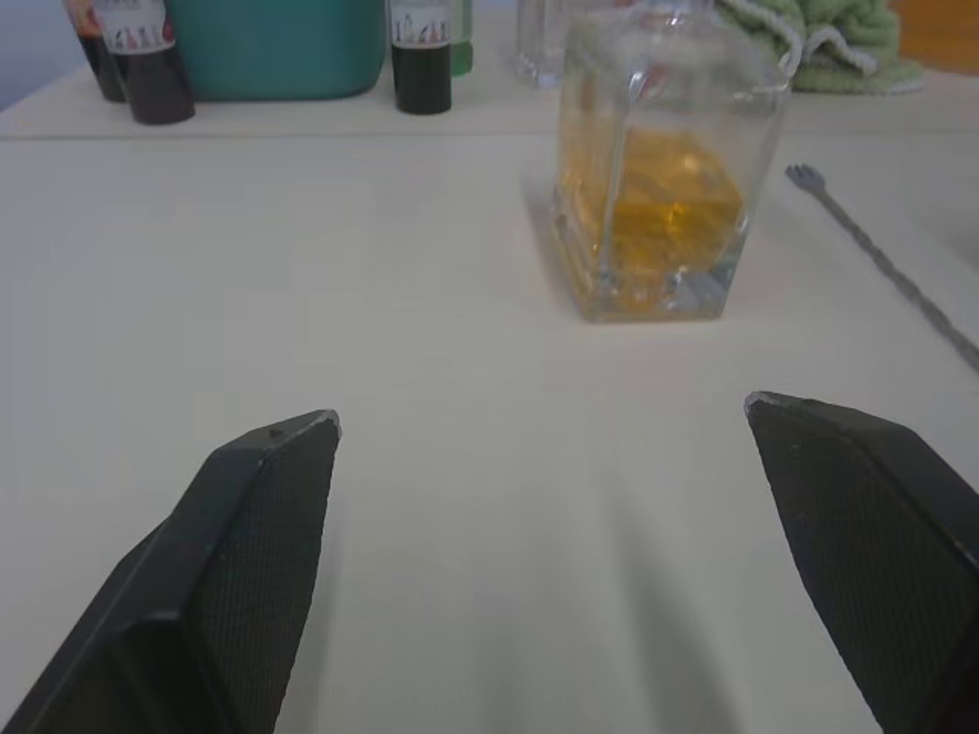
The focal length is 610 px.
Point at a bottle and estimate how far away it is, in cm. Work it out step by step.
Position in the image: (138, 31)
Endpoints: (118, 66), (174, 50)
Span in pixels = sqrt((174 - 118)^2 + (66 - 50)^2) = 58 px
Real span ≈ 3.3 cm
Distance = focal length * real span / span in pixels = 610 * 3.3 / 58 = 34.7 cm
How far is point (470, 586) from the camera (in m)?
0.14
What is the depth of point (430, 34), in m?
0.36
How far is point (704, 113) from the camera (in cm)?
18.3
